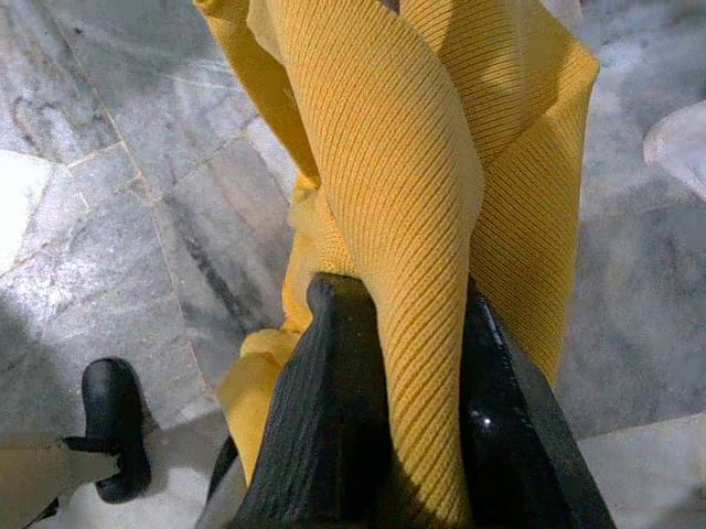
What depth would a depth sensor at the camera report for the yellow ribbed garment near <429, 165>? approximately 6.5 cm
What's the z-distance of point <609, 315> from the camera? approximately 69.2 cm
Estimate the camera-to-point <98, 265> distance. approximately 64.8 cm
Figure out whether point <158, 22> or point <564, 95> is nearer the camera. point <564, 95>
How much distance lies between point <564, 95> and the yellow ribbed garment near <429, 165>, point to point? approximately 6.3 cm
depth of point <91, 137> approximately 66.4 cm
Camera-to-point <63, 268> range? approximately 64.6 cm
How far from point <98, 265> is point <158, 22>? approximately 38.0 cm
